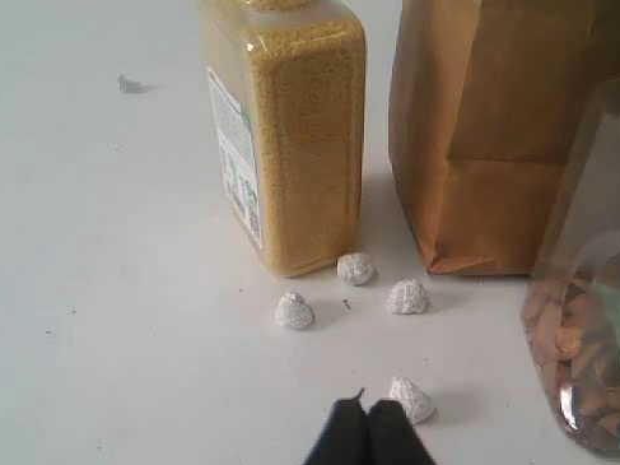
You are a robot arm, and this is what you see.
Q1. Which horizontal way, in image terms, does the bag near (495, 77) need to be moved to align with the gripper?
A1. left

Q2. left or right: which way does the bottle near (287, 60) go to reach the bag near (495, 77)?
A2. right

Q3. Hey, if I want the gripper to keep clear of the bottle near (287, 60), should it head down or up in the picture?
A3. down

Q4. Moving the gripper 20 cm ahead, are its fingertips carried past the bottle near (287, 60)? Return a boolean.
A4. True

